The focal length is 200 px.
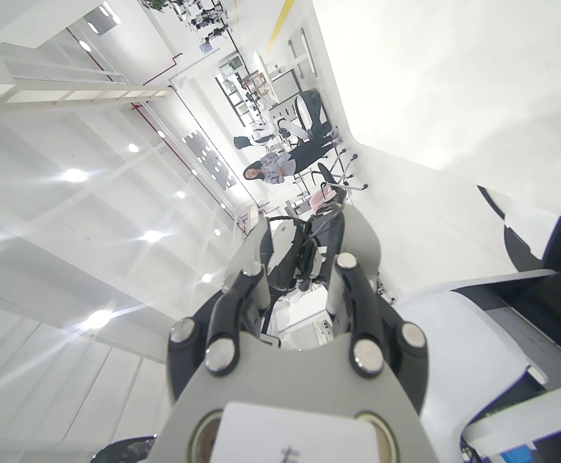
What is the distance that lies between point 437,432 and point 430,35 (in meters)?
0.56

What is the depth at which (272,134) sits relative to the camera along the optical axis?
2.82 metres

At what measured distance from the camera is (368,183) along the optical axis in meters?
2.60

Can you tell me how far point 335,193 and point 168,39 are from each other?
633.7cm

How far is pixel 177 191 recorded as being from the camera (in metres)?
6.21

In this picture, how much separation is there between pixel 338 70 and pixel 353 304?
61.6 cm

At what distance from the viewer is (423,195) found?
1.60 metres

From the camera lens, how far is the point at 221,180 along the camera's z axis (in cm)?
754.2

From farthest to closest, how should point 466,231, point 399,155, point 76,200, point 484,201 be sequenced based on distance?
point 76,200 > point 466,231 > point 484,201 > point 399,155

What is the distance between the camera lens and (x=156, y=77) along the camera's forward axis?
18.513 ft

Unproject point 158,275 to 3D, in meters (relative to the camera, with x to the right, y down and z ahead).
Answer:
(-3.290, 1.387, 4.613)

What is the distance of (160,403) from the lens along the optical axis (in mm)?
3922

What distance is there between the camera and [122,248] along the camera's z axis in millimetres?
4289

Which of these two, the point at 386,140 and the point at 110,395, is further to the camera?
the point at 110,395

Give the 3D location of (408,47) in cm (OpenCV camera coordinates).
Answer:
(16.6, -25.2, 29.2)

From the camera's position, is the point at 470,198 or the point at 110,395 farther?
the point at 110,395

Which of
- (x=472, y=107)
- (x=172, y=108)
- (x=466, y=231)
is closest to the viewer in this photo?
(x=472, y=107)

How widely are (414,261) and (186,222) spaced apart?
589.7cm

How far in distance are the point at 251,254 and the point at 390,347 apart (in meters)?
0.07

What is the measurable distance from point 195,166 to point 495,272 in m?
7.95

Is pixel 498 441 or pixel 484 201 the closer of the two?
pixel 498 441

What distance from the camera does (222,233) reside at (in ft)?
23.46

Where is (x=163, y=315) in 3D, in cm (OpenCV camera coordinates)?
(-297.2, 219.8, 433.7)
